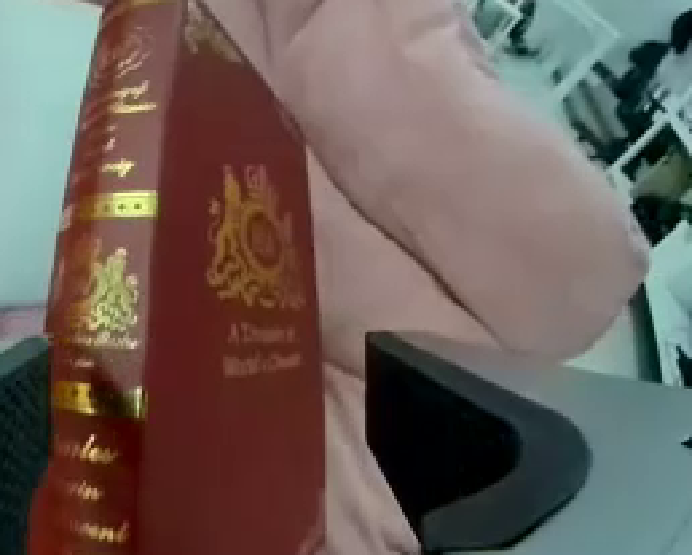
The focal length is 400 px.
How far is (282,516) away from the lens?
0.17 m

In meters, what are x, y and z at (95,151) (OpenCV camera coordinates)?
(-0.077, -0.036, 0.106)

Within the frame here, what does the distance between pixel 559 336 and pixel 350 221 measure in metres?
0.20

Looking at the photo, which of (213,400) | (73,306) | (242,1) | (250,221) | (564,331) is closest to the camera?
(73,306)

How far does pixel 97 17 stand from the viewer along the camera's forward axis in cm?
17.7

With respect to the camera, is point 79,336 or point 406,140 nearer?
point 79,336

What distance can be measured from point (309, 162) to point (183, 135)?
25.6cm

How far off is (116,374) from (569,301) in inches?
13.27

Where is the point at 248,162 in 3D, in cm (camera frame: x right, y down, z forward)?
(-4.0, -4.8, 16.6)

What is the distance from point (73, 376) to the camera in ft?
0.33

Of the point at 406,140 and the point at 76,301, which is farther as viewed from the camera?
the point at 406,140

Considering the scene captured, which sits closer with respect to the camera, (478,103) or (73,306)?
(73,306)

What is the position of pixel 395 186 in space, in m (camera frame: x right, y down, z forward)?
(0.043, -0.074, 0.348)

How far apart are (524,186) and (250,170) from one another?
237 millimetres

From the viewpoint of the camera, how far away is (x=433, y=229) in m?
0.35

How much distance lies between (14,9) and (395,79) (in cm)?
29.3

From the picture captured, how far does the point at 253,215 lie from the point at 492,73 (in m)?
0.29

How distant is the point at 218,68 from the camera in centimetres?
14.3

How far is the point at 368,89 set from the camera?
33.0 centimetres

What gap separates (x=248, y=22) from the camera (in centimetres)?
30.7

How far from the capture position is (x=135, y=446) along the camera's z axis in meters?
0.11

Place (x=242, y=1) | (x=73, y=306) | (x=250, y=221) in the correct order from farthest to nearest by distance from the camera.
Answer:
1. (x=242, y=1)
2. (x=250, y=221)
3. (x=73, y=306)

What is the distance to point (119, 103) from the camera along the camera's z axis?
0.11m
